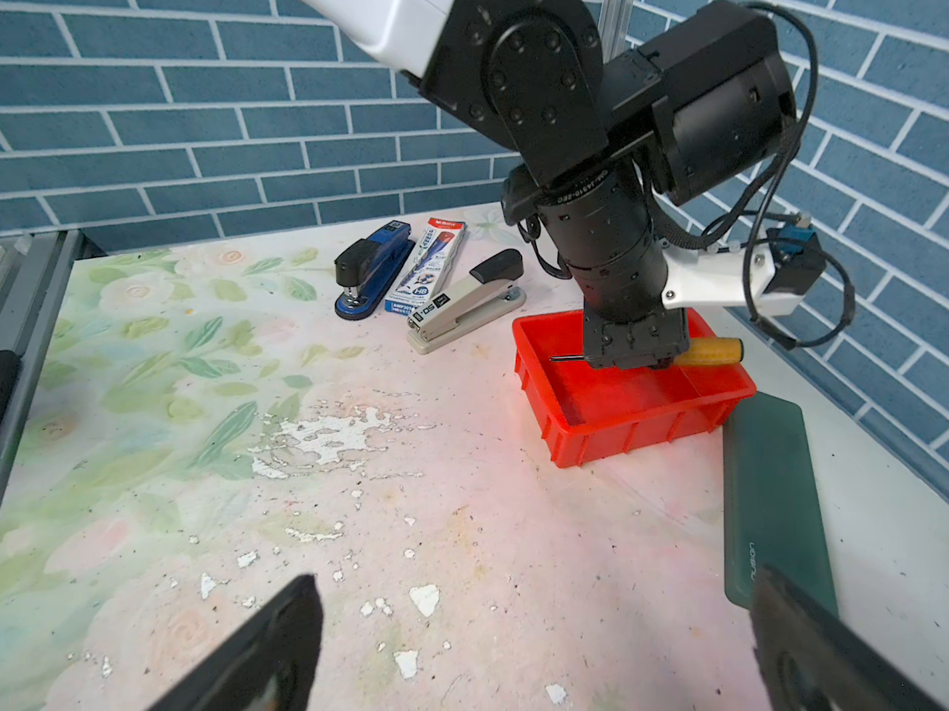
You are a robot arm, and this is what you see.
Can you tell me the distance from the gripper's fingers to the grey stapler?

386 mm.

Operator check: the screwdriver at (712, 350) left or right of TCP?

Right.

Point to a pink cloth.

Pink cloth not found.

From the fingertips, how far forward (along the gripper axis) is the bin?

225 mm.

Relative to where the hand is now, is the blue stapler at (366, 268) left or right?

Left.

